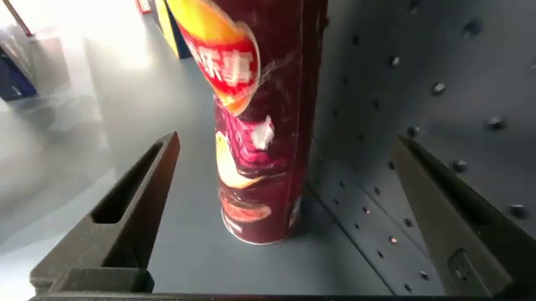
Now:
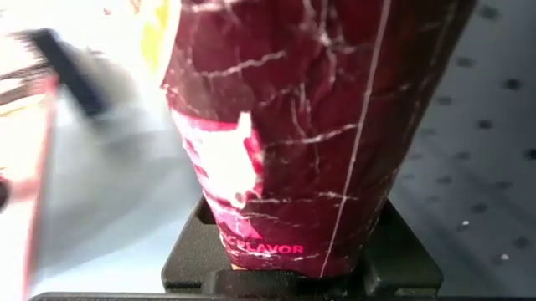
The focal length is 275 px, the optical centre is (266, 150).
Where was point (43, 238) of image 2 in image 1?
out of view
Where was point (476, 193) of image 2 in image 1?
[340, 171]
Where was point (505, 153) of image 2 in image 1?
[351, 136]
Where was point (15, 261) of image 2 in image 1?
out of view
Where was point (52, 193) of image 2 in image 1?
out of view
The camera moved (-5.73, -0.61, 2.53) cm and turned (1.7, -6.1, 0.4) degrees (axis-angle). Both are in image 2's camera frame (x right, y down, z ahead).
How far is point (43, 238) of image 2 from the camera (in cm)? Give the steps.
In image 1: out of view, so can't triangulate
Depth by eye ≈ 23.4 cm
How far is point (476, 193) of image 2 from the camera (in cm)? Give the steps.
In image 1: (340, 171)
Lens distortion: small
Without the rotation = (340, 171) rotated by (-1.7, 6.1, -0.4) degrees = (373, 179)
Disparity in x = 373 - 476 = -103 px
Pixels from centre = 373 - 266 = 107 px
Depth = (focal length × move right - pixels from centre × move ahead) / disparity = (275 × (-5.73) - 107 × 2.53) / (-103) = (-1575.75 - 270.71) / (-103) = -1846.46 / (-103) = 17.9 cm
